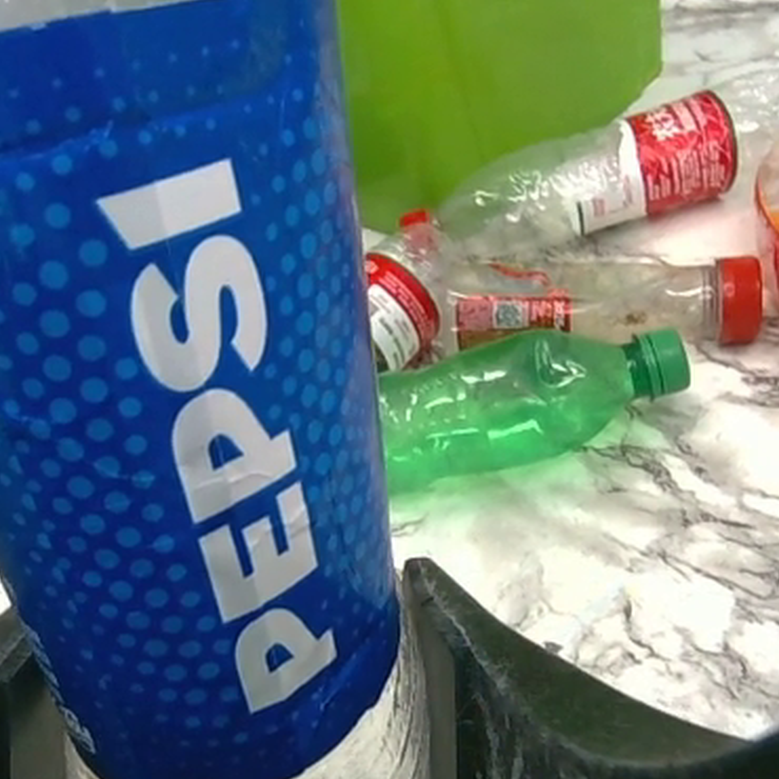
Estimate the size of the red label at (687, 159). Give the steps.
Actual span: about 5.6 cm
Edge pixels: (670, 103), (699, 200)
Apparent span = sqrt((699 - 670)^2 + (200 - 103)^2) = 101 px
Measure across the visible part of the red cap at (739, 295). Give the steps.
Actual span: about 4.0 cm
Edge pixels: (739, 257), (741, 343)
Apparent span = sqrt((741 - 739)^2 + (343 - 257)^2) = 86 px
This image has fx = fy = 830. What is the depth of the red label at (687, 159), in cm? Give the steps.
Depth = focal length * actual span / apparent span = 830 * 5.6 / 101 = 46.0 cm
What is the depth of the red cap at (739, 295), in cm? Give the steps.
Depth = focal length * actual span / apparent span = 830 * 4.0 / 86 = 38.6 cm
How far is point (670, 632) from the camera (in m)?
0.323
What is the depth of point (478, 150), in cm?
51.1
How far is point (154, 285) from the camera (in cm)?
7.0
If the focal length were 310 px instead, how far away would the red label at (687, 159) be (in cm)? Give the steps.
Depth = focal length * actual span / apparent span = 310 * 5.6 / 101 = 17.2 cm
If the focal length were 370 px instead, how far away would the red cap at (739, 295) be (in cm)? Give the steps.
Depth = focal length * actual span / apparent span = 370 * 4.0 / 86 = 17.2 cm
